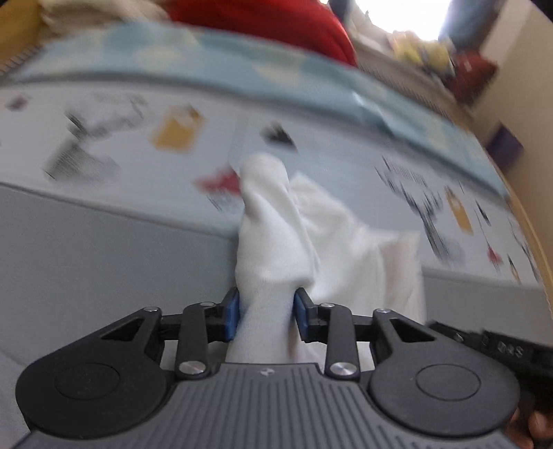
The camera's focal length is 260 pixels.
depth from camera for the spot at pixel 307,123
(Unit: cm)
That's 48.9 cm.

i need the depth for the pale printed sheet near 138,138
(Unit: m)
Depth: 0.329 m.

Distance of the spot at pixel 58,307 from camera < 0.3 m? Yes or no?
Yes.

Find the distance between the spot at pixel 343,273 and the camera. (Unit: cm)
18.2 cm from the camera.

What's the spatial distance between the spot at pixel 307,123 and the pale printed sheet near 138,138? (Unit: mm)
My estimate is 323 mm.

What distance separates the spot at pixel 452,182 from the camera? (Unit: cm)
About 56.7 cm from the camera.

